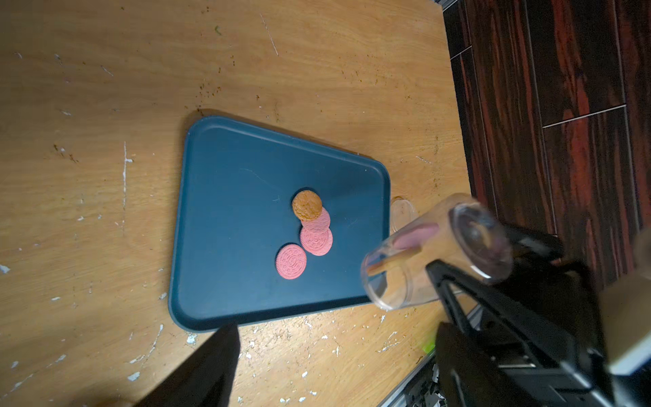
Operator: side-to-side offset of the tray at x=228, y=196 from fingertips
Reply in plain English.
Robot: 12.3 cm left to line up with the tray.
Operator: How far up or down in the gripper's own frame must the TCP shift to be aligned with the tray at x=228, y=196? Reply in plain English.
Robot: It's 2.4 cm down in the gripper's frame.
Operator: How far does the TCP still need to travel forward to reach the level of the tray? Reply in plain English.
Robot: Estimated 18.1 cm.
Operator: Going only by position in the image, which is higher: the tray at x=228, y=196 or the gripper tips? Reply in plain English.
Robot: The tray at x=228, y=196 is higher in the image.
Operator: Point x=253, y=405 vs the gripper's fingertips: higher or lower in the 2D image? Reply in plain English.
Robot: Point x=253, y=405 is lower in the 2D image.
